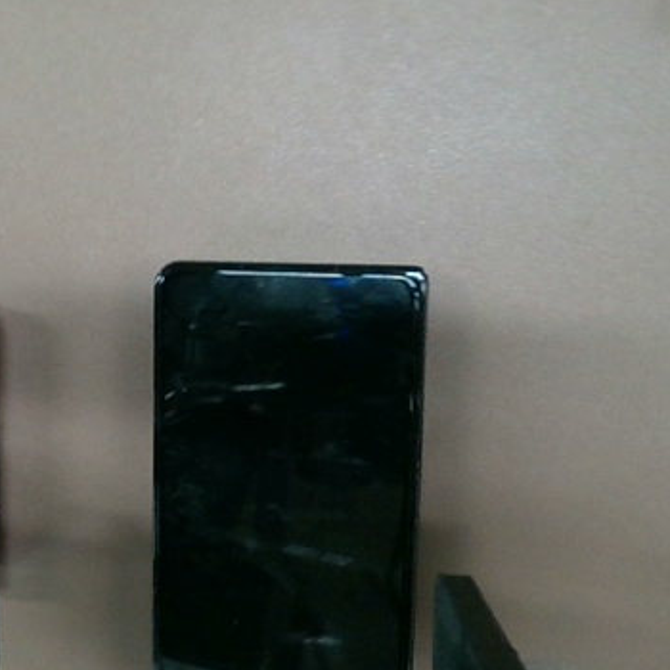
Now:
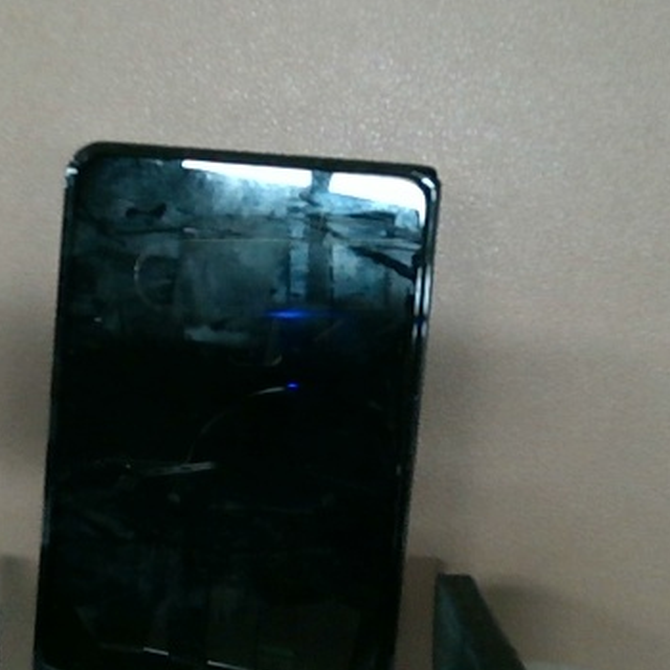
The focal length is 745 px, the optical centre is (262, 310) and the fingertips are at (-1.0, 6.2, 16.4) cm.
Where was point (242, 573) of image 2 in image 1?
[298, 566]
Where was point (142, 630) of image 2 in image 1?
[230, 610]
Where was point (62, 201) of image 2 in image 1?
[153, 300]
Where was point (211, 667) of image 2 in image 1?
[280, 640]
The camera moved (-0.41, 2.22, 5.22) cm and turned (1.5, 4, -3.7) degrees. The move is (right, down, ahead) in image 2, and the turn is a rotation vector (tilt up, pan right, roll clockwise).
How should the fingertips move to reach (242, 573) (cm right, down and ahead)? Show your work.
Match in image 1: (298, 566)
Lens distortion: small
With the camera's turn undone = (298, 566) rotated by (-1.5, -4, 3.7) degrees = (229, 588)
Disparity in y = 588 - 573 = 15 px
Pixels from centre = 588 - 310 = 278 px
Depth = (focal length · move down - pixels from centre · move ahead) / disparity = (745 · 2.22 - 278 · 5.22) / 15 = (1653.9 - 1451.16) / 15 = 202.74 / 15 = 13.5 cm
Right of the camera = (x - centre x) · depth / focal length = (242 - 262) · 13.5 / 745 = -0.4 cm
Down from the camera = (y - centre y) · depth / focal length = (573 - 310) · 13.5 / 745 = 4.8 cm
From the fingertips = (right, down, depth) - fingertips = (-0.4, 4.8, 13.5) - (-1.0, 6.2, 16.4) = (0.6, -1.4, -2.9) cm
Between the fingers? maybe
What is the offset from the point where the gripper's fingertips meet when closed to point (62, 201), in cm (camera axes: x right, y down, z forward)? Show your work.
Match in image 1: (153, 300)
Lens distortion: small
With the camera's turn undone = (153, 300) rotated by (-1.5, -4, 3.7) degrees = (100, 311)
Disparity in y = 311 - 201 = 110 px
Pixels from centre = 311 - 310 = 1 px
Depth = (focal length · move down - pixels from centre · move ahead) / disparity = (745 · 2.22 - 1 · 5.22) / 110 = (1653.9 - 5.22) / 110 = 1648.68 / 110 = 15.0 cm
Right of the camera = (x - centre x) · depth / focal length = (62 - 262) · 15.0 / 745 = -4.0 cm
Down from the camera = (y - centre y) · depth / focal length = (201 - 310) · 15.0 / 745 = -2.2 cm
From the fingertips = (right, down, depth) - fingertips = (-4.0, -2.2, 15.0) - (-1.0, 6.2, 16.4) = (-3.0, -8.4, -1.4) cm
Between the fingers? no
